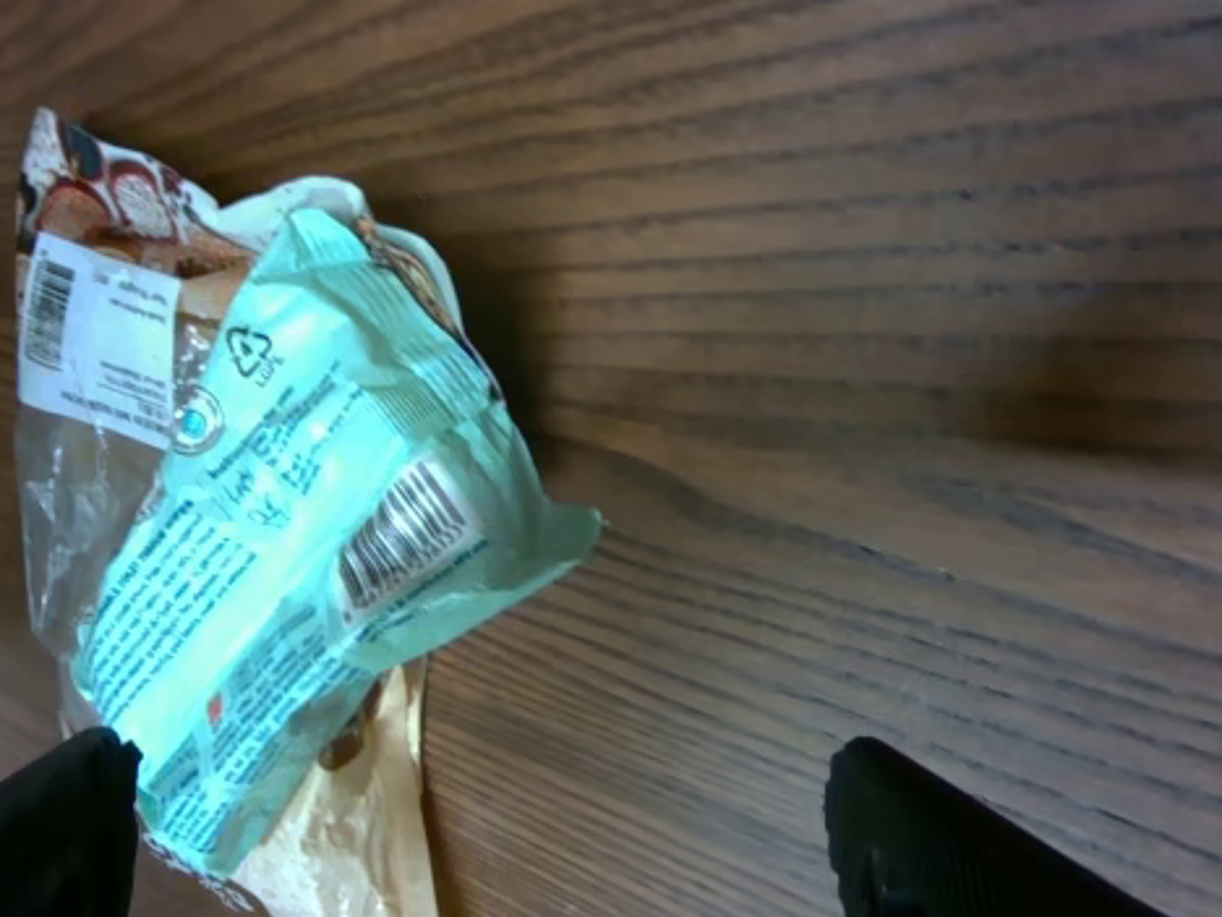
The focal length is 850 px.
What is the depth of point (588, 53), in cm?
14.0
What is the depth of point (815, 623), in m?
0.144
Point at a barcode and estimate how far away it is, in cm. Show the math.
Position in the image: (416, 526)
Endpoints: (374, 513), (416, 570)
Apparent size = √((416 - 374)² + (570 - 513)²) = 71 px
Real size ≈ 1.2 cm
Distance from the camera = focal length · real size / apparent size = 850 · 1.2 / 71 = 14.4 cm
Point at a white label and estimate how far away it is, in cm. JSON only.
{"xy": [97, 317], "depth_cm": 18.2}
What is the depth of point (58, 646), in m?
0.219
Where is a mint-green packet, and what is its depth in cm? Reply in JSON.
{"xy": [351, 523], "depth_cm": 14.7}
